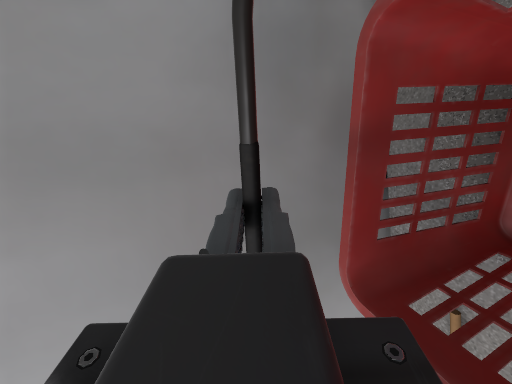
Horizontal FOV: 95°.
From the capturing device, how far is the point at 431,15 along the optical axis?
7.21 inches

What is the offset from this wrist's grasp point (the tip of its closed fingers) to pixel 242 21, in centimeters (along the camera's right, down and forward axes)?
(-0.5, -8.6, -5.6)

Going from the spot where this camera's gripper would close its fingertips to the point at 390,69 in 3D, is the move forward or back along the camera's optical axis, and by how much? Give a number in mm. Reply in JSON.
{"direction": "forward", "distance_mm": 38}

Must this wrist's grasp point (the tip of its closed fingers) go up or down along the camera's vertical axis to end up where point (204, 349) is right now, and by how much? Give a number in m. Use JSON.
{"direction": "down", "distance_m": 0.017}

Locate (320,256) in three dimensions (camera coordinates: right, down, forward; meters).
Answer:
(0.116, 0.116, 0.422)

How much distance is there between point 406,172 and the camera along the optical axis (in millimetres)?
423

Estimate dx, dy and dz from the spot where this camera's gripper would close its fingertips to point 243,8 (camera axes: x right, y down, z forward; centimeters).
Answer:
(-0.4, -9.1, -5.8)

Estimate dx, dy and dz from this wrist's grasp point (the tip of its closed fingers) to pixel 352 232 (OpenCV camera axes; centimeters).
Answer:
(10.5, 3.9, 8.3)

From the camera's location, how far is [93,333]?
2.28 inches

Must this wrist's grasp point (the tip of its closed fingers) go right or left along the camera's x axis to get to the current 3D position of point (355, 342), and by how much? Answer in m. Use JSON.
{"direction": "right", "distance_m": 0.024}

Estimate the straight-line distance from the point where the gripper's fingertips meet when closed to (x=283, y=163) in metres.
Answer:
0.223

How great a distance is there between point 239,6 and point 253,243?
0.417 ft

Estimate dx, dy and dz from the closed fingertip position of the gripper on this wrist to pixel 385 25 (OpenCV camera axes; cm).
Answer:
(10.5, -13.7, 1.8)

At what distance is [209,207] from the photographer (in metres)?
0.343

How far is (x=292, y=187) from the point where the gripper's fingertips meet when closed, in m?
0.230

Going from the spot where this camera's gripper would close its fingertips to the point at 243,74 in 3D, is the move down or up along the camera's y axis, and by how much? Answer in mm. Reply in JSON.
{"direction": "up", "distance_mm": 65}

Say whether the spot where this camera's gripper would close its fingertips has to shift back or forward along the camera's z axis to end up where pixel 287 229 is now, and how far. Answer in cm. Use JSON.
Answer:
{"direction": "back", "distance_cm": 5.5}

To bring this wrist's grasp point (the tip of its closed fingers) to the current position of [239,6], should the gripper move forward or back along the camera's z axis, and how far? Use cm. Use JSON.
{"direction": "back", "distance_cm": 5.8}
